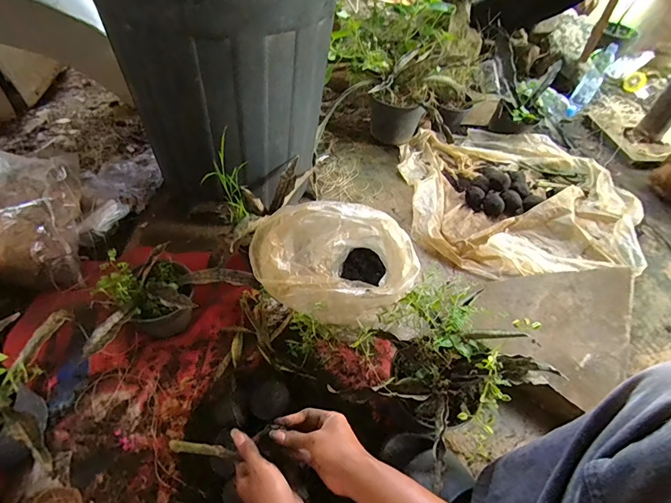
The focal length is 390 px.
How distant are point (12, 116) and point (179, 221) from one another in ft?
2.28

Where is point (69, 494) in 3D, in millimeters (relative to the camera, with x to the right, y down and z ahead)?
(-375, 342, 532)

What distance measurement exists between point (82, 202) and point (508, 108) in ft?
4.09

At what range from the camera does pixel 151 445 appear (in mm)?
616

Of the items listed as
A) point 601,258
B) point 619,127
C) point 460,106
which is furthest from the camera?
point 619,127

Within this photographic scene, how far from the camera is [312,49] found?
2.325ft

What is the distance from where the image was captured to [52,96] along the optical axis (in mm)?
1299

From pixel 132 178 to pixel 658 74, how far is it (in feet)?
7.43

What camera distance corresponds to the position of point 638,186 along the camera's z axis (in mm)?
1217

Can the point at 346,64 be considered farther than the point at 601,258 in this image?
Yes

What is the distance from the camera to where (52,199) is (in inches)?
31.17

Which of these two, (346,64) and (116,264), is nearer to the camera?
(116,264)

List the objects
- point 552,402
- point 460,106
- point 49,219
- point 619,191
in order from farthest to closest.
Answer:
point 460,106, point 619,191, point 49,219, point 552,402

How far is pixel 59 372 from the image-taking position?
676mm

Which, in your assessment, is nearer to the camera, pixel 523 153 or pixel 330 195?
pixel 330 195

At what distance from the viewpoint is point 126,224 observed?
0.93 meters

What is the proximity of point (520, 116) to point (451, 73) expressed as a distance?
0.852 feet

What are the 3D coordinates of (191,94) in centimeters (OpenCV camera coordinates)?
(-25.6, -27.9, 67.6)

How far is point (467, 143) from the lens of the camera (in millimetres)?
1293

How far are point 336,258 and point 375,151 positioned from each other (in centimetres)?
57.2

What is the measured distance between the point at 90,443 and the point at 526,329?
2.248ft

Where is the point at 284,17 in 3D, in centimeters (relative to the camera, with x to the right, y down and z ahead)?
(-8.3, -37.4, 61.3)

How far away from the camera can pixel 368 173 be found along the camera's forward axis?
114.7 centimetres
